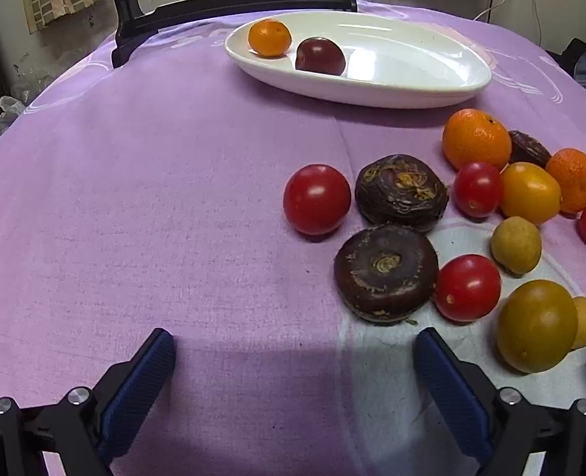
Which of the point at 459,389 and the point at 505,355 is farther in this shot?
the point at 505,355

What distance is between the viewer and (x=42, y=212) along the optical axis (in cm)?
16.3

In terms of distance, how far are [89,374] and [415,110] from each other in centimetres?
26.7

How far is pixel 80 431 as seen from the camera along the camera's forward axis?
4.9cm

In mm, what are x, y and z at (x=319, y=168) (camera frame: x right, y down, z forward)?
(12, -31, 136)

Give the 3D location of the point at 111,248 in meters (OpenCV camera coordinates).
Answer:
(-0.096, 0.005, 0.143)

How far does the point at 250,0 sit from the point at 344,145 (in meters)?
0.356

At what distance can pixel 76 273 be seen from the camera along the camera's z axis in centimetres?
13.4

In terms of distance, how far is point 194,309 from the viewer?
0.124m

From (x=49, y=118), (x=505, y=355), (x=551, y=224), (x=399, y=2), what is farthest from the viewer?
(x=399, y=2)

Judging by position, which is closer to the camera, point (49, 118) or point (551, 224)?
point (551, 224)

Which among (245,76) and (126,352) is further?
(245,76)

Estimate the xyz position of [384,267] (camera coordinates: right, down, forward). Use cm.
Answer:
(3.5, 1.1, 11.3)

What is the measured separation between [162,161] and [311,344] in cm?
14.8

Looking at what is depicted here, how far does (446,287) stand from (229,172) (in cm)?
13.0

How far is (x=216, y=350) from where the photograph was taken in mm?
113

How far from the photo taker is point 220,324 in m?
0.120

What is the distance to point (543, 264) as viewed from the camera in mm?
129

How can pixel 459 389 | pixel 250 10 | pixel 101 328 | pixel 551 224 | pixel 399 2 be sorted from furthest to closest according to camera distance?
1. pixel 399 2
2. pixel 250 10
3. pixel 551 224
4. pixel 101 328
5. pixel 459 389

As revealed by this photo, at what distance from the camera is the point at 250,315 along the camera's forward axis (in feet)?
0.400

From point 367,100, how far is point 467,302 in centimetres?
14.3

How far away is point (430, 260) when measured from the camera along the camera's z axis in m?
0.113

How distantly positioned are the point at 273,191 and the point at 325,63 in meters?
0.109
